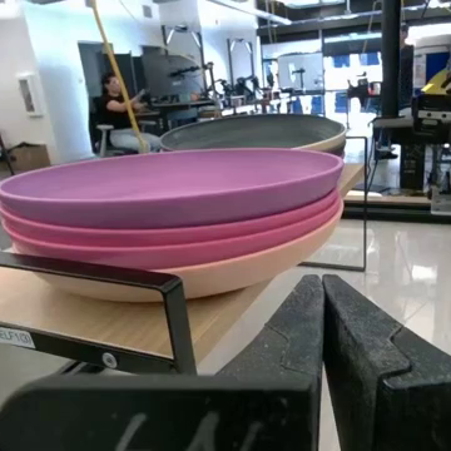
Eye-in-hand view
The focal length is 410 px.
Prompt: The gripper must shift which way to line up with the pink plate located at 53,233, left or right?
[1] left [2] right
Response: 1

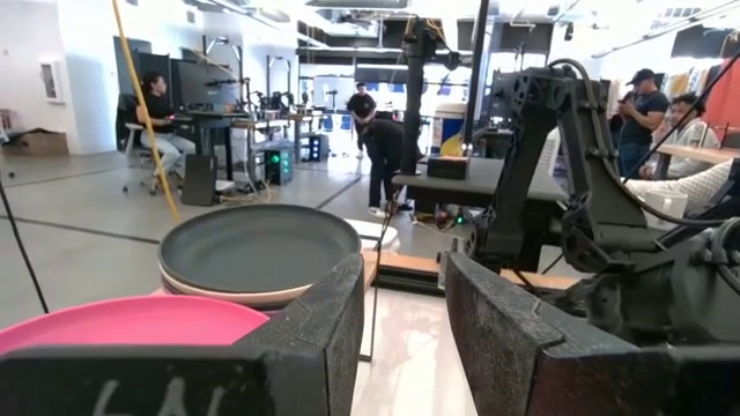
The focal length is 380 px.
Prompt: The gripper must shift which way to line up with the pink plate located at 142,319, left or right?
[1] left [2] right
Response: 1

